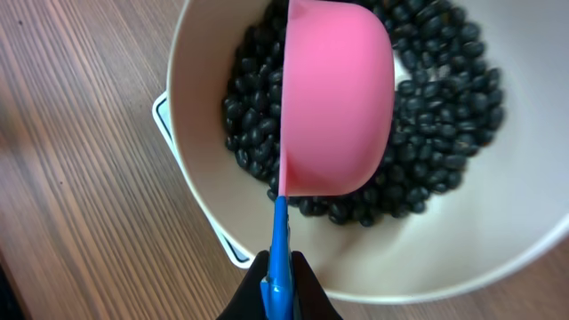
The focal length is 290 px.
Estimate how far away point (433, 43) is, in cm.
15.0
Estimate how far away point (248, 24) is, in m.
0.158
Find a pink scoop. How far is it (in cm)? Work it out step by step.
Pixel: (339, 78)
Endpoints: (283, 96), (393, 102)
Size in pixels = sqrt((393 - 283)^2 + (102 - 96)^2) = 110 px
True size: about 3.8 cm
Depth = focal length * true size / size in pixels = 290 * 3.8 / 110 = 10.0 cm
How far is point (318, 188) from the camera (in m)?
0.105
